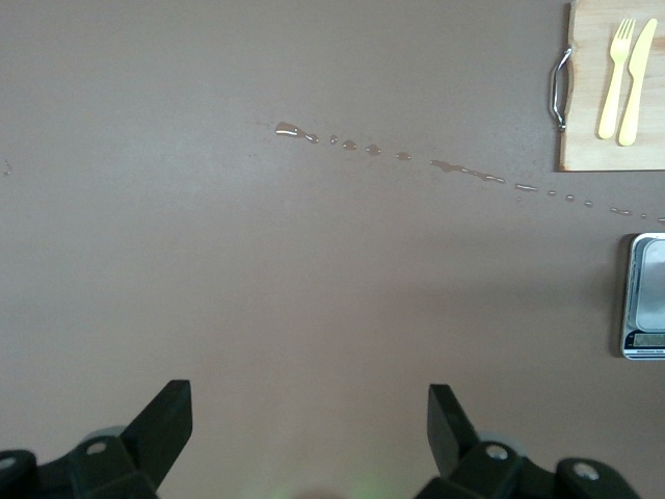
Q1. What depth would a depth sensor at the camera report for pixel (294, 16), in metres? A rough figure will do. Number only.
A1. 0.58

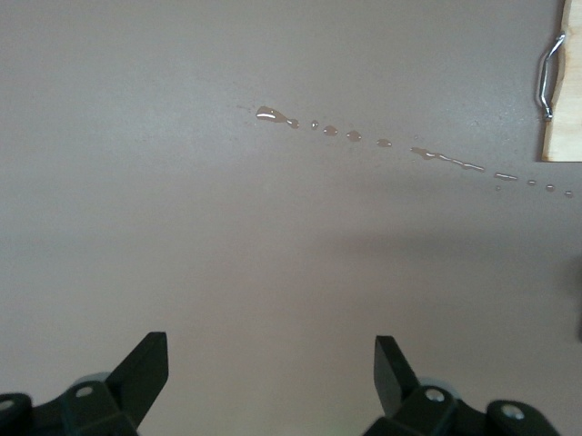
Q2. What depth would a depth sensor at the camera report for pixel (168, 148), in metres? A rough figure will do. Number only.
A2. 0.55

